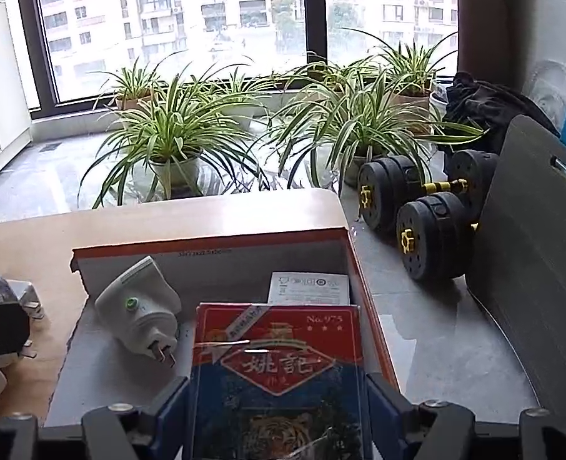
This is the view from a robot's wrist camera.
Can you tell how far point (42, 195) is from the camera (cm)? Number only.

144.9

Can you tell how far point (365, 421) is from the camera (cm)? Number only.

12.0

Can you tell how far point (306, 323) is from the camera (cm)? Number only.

14.8

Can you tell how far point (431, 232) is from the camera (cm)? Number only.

88.0

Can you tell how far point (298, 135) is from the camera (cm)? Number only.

117.7

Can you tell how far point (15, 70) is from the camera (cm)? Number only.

169.3

